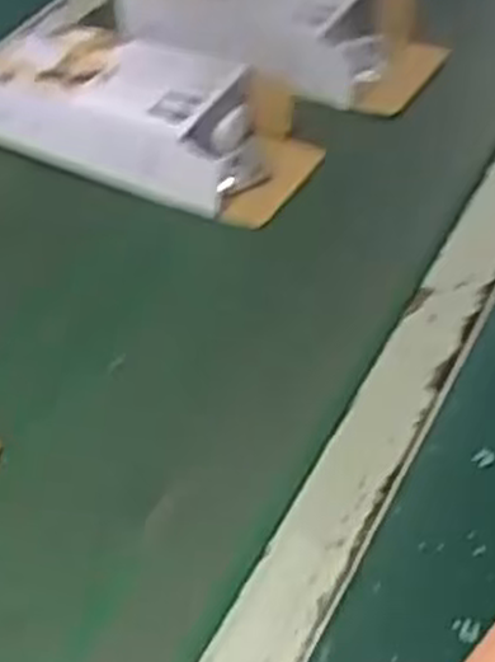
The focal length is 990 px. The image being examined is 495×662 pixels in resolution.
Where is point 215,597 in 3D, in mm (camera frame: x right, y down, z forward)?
(-16, 131, 495)

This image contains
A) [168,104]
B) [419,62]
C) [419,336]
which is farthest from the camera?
[419,62]

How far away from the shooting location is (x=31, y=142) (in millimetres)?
711

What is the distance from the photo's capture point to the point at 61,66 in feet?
2.364

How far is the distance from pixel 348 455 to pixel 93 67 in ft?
1.185

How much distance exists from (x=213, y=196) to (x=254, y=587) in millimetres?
304

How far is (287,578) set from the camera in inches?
18.56

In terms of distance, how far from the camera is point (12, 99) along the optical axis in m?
0.706

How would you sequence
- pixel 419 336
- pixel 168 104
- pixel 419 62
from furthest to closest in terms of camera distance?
1. pixel 419 62
2. pixel 168 104
3. pixel 419 336

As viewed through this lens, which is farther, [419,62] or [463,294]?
[419,62]

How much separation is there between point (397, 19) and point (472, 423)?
0.388 m

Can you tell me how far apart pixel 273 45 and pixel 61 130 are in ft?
0.572

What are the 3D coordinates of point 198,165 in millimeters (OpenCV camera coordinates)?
(-33, -112, 670)

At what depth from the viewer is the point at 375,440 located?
0.524 meters

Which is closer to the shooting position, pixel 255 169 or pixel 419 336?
pixel 419 336

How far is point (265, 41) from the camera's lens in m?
0.743

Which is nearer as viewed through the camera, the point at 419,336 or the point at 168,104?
the point at 419,336

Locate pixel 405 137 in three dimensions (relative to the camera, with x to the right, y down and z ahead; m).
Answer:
(0.114, -0.141, 0.719)

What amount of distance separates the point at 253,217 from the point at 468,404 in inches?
8.63

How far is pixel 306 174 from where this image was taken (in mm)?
691

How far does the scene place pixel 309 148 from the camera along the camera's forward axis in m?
0.704

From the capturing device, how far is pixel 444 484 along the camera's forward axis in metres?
0.496

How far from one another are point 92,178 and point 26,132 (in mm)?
57
